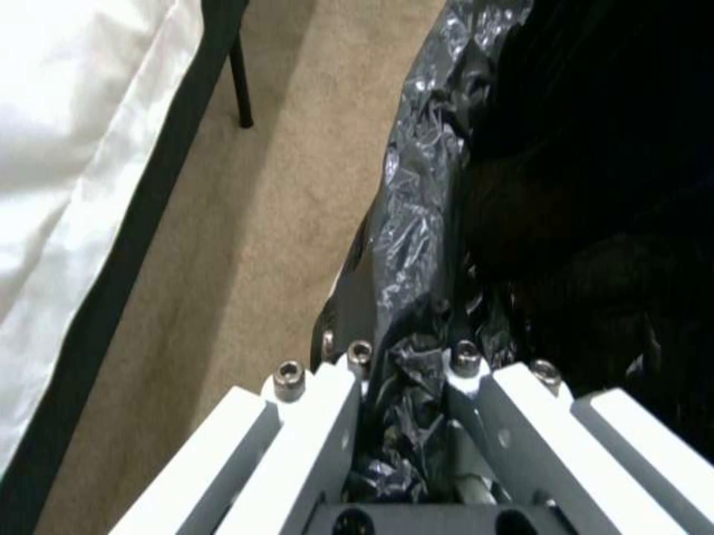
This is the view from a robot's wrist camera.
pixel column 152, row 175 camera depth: 35.1 centimeters
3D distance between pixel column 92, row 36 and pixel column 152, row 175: 17.7 centimeters
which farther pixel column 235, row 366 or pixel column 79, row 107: pixel column 235, row 366
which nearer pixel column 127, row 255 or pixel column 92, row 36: pixel column 92, row 36
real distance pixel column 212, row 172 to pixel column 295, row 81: 24.6 centimeters
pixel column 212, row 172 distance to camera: 65.5 centimeters
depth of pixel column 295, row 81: 77.8 centimeters
